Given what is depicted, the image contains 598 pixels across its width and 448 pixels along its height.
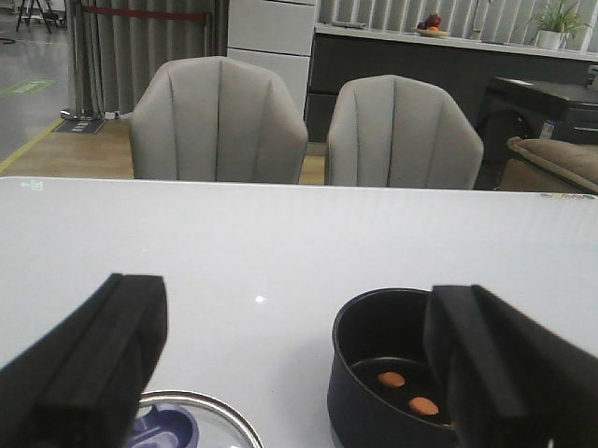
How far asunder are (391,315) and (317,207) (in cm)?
38.9

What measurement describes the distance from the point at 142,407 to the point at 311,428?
5.89 inches

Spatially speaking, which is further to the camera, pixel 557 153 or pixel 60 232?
pixel 557 153

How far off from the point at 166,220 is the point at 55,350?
0.670m

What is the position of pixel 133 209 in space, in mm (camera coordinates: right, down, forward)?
(-271, 10, 750)

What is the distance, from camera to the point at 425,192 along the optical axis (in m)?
0.962

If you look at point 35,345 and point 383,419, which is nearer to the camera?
point 35,345

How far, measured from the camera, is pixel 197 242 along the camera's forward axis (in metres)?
0.678

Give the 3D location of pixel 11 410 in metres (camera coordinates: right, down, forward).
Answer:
(-0.042, 0.030, 0.066)

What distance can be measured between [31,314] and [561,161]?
1667 mm

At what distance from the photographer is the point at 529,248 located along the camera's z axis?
0.779 m

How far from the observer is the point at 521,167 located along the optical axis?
176.0 cm

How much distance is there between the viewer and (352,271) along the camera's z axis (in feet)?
2.137

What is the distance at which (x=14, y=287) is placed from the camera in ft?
1.763

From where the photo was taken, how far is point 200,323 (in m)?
0.515

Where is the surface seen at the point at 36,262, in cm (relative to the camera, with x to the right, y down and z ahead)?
(-33.4, 7.6, 58.8)

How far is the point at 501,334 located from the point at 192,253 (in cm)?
59.4

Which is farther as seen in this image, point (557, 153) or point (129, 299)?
point (557, 153)

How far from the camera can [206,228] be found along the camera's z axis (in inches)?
28.34

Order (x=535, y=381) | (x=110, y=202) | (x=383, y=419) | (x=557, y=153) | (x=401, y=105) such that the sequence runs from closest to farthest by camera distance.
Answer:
(x=535, y=381), (x=383, y=419), (x=110, y=202), (x=401, y=105), (x=557, y=153)

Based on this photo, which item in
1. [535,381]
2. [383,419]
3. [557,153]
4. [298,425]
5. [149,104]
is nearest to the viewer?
[535,381]

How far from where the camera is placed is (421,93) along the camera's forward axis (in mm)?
1379

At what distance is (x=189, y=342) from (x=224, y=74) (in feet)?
3.158
